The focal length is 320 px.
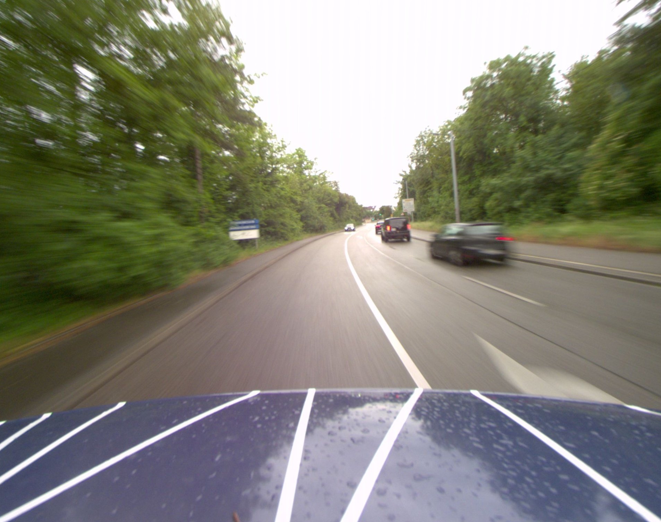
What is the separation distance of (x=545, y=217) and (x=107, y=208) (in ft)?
70.4

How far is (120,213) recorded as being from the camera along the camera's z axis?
563 centimetres

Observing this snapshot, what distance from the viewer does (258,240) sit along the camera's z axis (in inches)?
836

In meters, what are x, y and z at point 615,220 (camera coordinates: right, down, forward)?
(12.89, -1.89, 15.17)

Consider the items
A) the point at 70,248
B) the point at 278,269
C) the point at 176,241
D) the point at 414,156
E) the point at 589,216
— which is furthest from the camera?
the point at 414,156

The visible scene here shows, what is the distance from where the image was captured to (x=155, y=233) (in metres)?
6.75

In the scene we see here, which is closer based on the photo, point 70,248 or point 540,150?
point 70,248

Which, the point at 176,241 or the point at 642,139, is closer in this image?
the point at 176,241

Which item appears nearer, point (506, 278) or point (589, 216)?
point (506, 278)

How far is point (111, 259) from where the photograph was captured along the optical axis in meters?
5.24

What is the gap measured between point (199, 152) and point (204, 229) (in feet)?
18.3

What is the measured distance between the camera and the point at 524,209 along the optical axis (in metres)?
21.5

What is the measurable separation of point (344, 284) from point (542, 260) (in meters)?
7.67

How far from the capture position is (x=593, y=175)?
16.0 m

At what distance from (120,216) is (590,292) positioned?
996 cm

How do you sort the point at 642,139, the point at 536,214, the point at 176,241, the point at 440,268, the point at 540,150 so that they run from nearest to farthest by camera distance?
the point at 176,241 → the point at 440,268 → the point at 642,139 → the point at 536,214 → the point at 540,150

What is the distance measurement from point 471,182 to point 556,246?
21337 mm

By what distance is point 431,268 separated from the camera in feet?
39.0

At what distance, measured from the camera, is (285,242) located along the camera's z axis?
26425mm

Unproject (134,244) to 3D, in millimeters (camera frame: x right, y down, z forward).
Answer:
(-3738, -306, 5794)

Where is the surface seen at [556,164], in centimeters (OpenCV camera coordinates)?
(1385, -599, 1998)

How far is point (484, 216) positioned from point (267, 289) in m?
24.3

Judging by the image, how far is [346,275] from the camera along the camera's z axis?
35.0 ft
